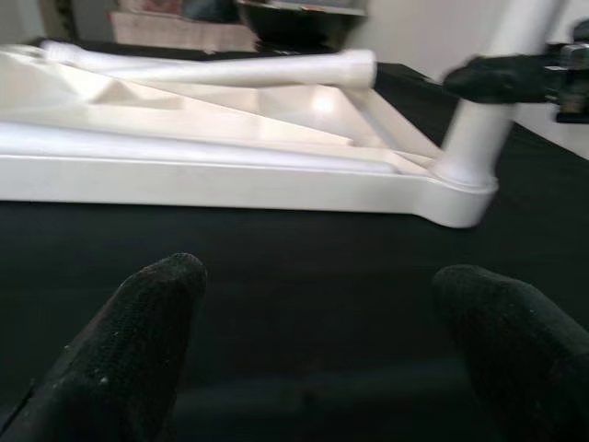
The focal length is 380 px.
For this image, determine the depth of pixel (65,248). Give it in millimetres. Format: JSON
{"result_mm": 234}
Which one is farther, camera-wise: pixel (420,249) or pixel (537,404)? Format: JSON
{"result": "pixel (420,249)"}
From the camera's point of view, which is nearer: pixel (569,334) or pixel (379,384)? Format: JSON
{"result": "pixel (569,334)"}
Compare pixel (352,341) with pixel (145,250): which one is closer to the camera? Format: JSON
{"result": "pixel (352,341)"}
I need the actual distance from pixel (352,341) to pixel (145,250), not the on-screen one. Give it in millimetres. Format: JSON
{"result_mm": 142}
